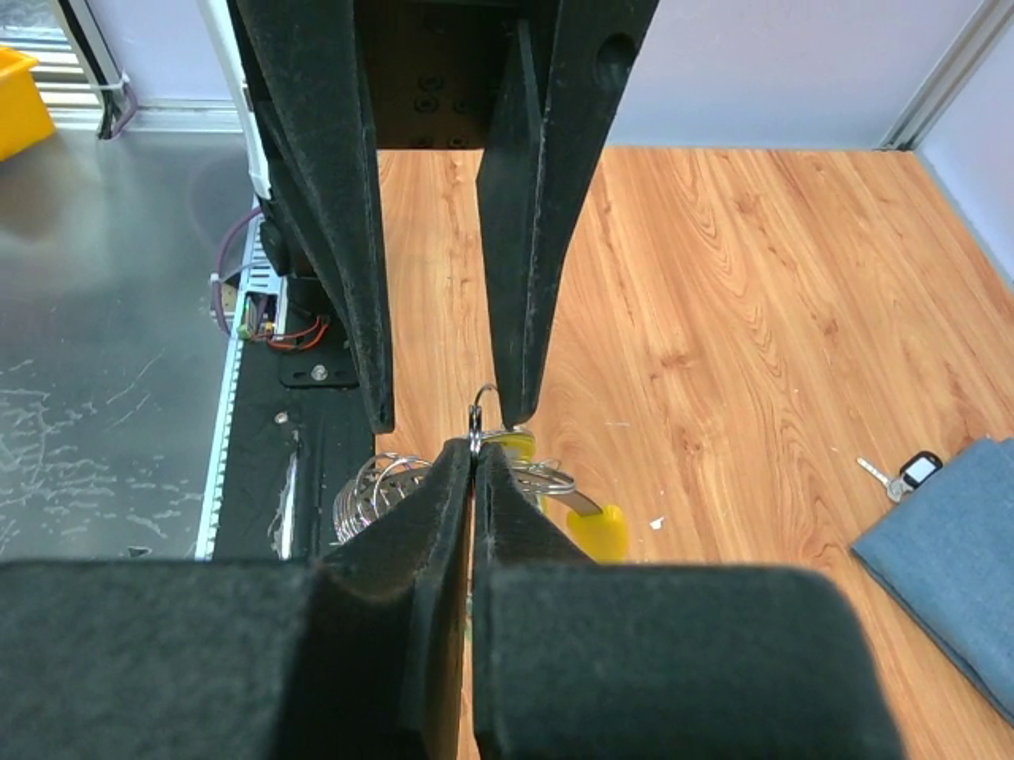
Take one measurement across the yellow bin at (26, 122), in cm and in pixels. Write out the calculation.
Actual span ≈ 9.1 cm
Opposite edges: (27, 56), (27, 146)
Span in the image = 146 - 56 = 90 px
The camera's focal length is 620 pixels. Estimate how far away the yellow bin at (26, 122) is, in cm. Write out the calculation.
Depth = focal length · actual span / span in the image = 620 · 9.1 / 90 = 62.7 cm
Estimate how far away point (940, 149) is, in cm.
81.6
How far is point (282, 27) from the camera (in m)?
0.099
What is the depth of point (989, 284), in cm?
69.8
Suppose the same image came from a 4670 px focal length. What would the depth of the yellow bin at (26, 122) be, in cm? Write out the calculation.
Depth = focal length · actual span / span in the image = 4670 · 9.1 / 90 = 472.2 cm
